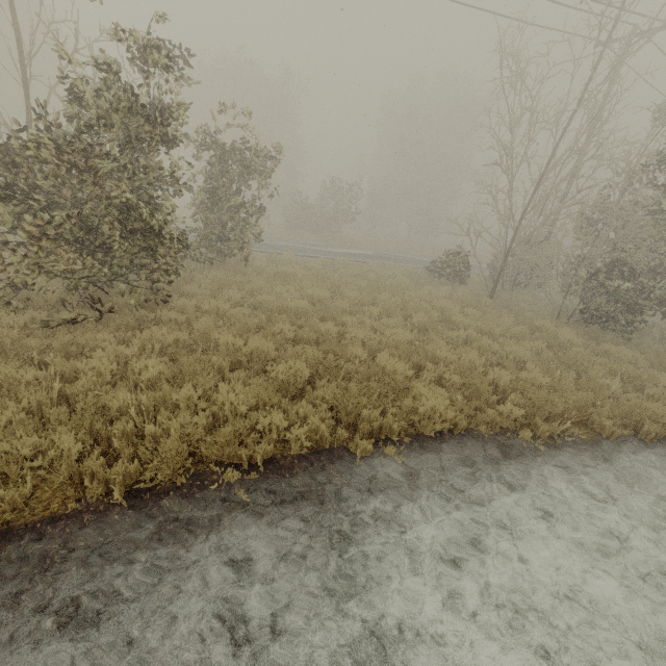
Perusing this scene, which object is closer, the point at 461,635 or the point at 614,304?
the point at 461,635

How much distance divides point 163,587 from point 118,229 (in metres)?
5.85

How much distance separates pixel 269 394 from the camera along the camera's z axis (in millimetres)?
5074

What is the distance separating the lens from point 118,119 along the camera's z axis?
203 inches

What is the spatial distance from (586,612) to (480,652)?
1.38 m

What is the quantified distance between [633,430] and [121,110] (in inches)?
427

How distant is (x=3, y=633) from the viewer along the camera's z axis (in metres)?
2.53

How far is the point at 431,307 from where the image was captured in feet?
37.9

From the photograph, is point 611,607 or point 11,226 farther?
point 11,226

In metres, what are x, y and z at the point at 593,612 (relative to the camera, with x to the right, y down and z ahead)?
(2.71, 2.91, 3.46)

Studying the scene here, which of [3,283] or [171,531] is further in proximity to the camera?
[3,283]

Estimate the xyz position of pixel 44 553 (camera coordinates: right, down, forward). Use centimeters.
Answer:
(-263, 200, 303)

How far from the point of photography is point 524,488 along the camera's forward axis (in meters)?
4.85

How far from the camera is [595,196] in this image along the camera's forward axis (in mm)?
13125

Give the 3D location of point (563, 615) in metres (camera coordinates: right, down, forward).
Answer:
(2.35, 2.88, 3.40)

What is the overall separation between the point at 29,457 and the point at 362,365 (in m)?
5.02

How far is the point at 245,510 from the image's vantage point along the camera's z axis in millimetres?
3785

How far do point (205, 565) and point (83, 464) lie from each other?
5.73 feet

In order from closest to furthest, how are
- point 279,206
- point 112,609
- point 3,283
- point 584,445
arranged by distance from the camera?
point 112,609, point 584,445, point 3,283, point 279,206

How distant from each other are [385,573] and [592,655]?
1.99 metres

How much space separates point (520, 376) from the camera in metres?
7.17

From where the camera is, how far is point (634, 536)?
443 cm

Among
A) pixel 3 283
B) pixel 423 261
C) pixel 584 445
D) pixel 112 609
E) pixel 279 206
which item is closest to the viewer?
pixel 112 609
